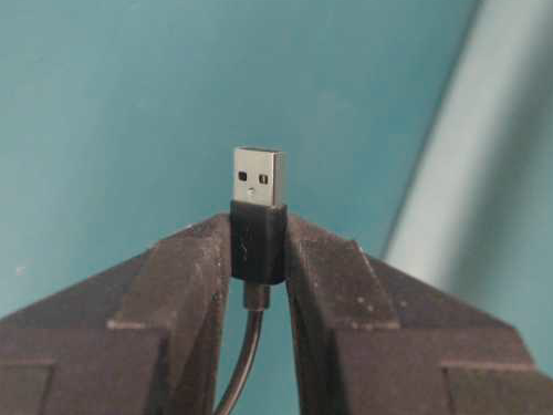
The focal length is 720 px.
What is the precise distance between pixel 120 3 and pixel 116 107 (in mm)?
37

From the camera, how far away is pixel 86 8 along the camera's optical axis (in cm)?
25.2

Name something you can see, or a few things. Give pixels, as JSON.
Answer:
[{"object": "USB", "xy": [259, 196]}]

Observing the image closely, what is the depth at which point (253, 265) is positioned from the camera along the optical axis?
0.515ft

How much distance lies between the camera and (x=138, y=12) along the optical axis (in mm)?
261

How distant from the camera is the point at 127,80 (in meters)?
0.265

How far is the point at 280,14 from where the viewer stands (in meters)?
0.287

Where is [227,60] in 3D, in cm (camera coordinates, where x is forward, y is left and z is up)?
(28.1, 1.9, 5.7)

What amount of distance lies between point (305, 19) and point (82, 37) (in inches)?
3.56

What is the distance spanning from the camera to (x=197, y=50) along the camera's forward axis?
274 mm

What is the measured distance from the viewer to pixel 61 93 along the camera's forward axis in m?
0.255

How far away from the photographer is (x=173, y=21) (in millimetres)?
268

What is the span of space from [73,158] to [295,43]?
0.100 m

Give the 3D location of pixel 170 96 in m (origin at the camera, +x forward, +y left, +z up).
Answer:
(0.273, 0.040, 0.042)

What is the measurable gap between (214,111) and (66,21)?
6.4cm
